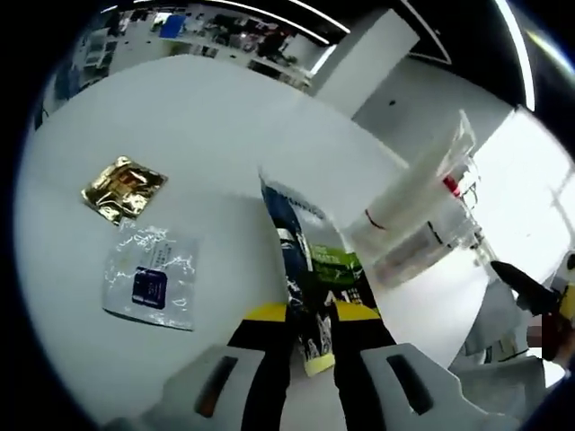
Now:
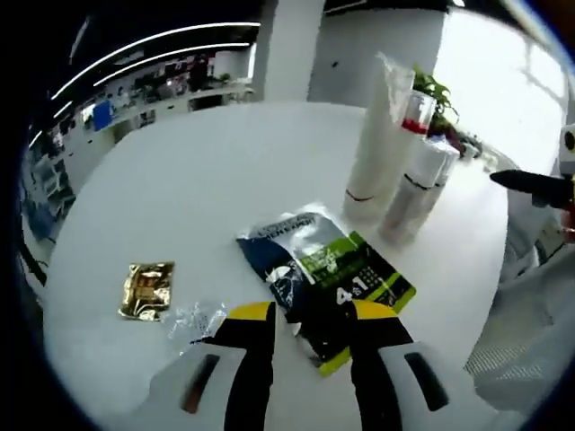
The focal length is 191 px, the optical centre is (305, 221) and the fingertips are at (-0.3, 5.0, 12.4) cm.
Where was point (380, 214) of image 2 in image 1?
[383, 249]
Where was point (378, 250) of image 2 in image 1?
[369, 279]
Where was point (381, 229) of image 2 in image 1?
[380, 263]
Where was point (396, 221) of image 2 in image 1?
[398, 261]
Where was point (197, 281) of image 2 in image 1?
[180, 208]
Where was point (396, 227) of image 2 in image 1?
[395, 267]
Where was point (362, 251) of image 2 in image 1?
[352, 273]
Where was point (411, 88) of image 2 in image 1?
[466, 154]
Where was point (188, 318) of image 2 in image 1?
[149, 241]
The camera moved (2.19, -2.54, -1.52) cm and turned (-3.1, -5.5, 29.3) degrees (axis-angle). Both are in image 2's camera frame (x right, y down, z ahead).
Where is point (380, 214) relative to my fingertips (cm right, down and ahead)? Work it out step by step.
Same point in image 1: (383, 249)
Lens distortion: too large to triangulate
Depth ≈ 22.8 cm
Right of the camera ≈ 9.4 cm
Down from the camera ≈ -0.9 cm
Offset = (right, down, depth) − fingertips = (9.4, -0.9, 22.8) − (-0.3, 5.0, 12.4) = (9.7, -5.9, 10.4) cm
Between the fingers? no
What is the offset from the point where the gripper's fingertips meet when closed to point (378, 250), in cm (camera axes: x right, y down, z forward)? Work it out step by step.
Same point in image 1: (369, 279)
Lens distortion: small
With the camera's turn undone = (369, 279) rotated by (3.1, 5.5, -29.3) degrees = (407, 226)
Parallax in x = 407 − 378 = 29 px
Pixels from centre = 407 − 305 = 102 px
Depth = (focal length × move right − pixels from centre × move ahead) / parallax = (191 × 2.19 − 102 × (-1.52)) / 29 = (418.29 − (-155.04)) / 29 = 573.33 / 29 = 19.8 cm
Right of the camera ≈ 8.1 cm
Down from the camera ≈ 3.2 cm
Offset = (right, down, depth) − fingertips = (8.1, 3.2, 19.8) − (-0.3, 5.0, 12.4) = (8.4, -1.8, 7.4) cm
Between the fingers? no
